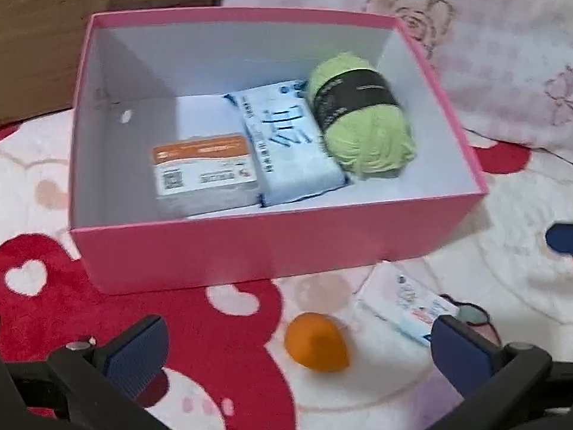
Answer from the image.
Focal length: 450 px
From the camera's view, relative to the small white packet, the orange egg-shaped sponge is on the left.
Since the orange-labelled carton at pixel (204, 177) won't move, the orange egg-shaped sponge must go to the left in the image to meet it.
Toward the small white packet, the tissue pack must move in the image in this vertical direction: down.
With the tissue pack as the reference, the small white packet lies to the right in the picture.
